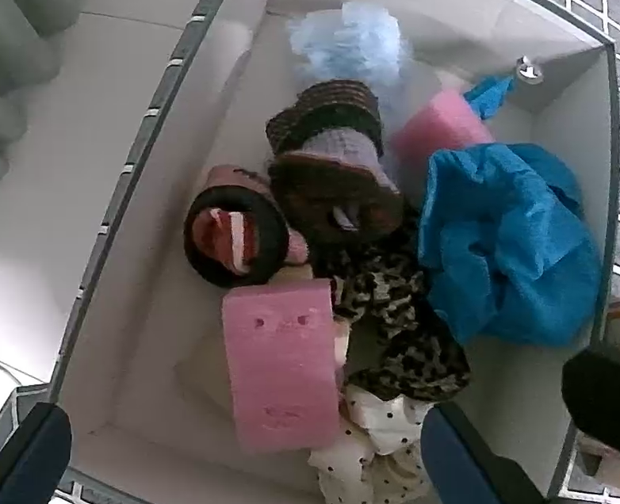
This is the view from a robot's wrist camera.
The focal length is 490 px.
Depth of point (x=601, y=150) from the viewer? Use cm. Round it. The camera is 22 centimeters from point (x=601, y=150).
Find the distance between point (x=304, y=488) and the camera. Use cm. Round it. Estimated at 24 centimeters.
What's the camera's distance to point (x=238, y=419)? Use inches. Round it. It's about 7 inches away.
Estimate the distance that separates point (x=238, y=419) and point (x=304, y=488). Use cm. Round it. 8 centimeters or so.
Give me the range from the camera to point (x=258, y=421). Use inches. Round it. The depth is 7 inches.
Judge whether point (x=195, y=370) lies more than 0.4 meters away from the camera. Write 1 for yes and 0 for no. 0
